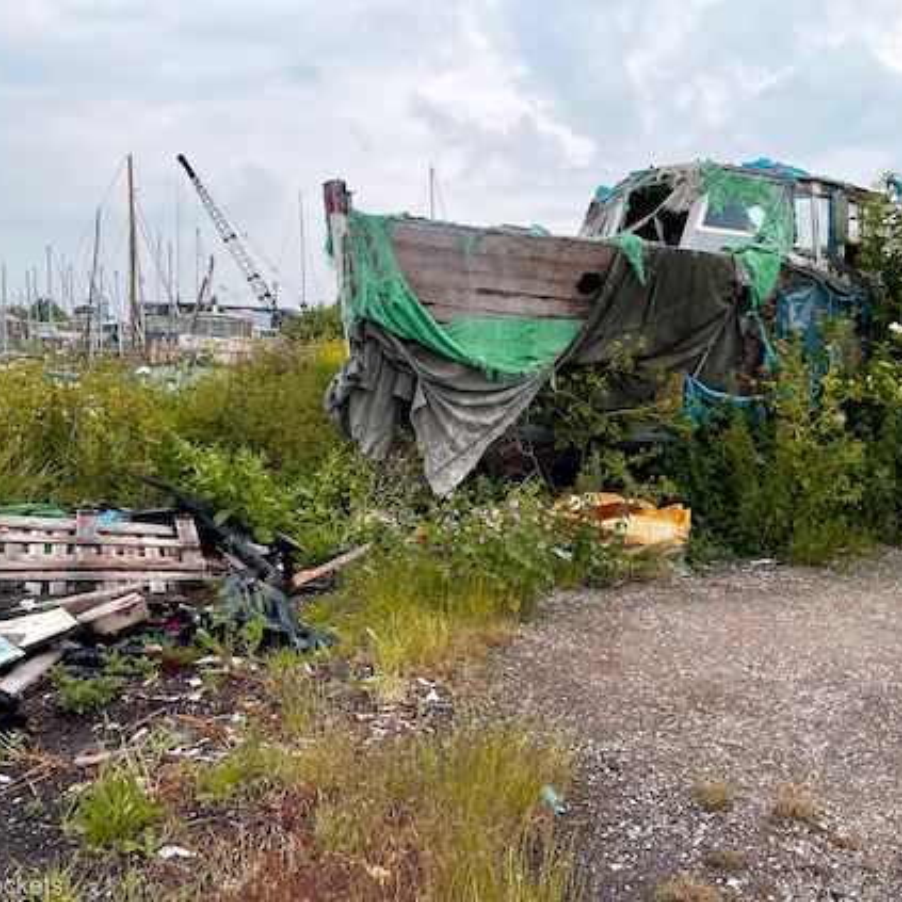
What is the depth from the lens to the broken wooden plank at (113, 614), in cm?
478.9
